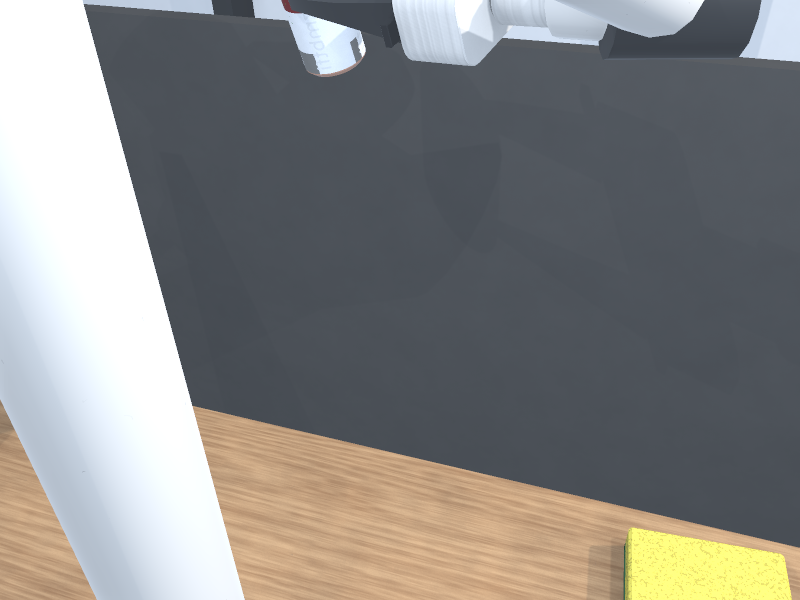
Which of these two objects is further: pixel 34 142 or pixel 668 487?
pixel 668 487

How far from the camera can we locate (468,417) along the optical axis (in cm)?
99.2

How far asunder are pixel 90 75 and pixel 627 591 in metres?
0.468

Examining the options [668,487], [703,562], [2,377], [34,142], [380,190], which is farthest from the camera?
[668,487]

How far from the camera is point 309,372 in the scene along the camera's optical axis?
3.402 feet

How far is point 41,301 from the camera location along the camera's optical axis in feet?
0.624

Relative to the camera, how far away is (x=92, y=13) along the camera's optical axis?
79.2cm

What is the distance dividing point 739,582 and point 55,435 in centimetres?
45.6

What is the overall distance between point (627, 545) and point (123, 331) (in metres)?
0.433

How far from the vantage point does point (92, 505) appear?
0.237m

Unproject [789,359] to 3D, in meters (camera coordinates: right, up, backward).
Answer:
(0.408, -0.062, -0.785)

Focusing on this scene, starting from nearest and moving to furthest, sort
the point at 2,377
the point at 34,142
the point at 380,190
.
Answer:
the point at 34,142 < the point at 2,377 < the point at 380,190

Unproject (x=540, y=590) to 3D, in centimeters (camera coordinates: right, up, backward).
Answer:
(9.8, -20.4, -52.5)

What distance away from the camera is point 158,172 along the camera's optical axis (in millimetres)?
899

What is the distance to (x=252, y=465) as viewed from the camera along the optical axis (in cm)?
61.9

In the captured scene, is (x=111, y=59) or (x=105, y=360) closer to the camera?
(x=105, y=360)

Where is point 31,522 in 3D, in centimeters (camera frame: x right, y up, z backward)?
(-28.6, -17.3, -58.1)

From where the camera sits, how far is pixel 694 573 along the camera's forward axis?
19.89 inches

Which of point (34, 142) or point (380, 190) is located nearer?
point (34, 142)

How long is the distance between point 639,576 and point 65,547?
0.417m

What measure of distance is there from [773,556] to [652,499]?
18.84 inches

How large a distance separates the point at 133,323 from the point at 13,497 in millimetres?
479

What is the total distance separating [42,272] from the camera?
186 millimetres
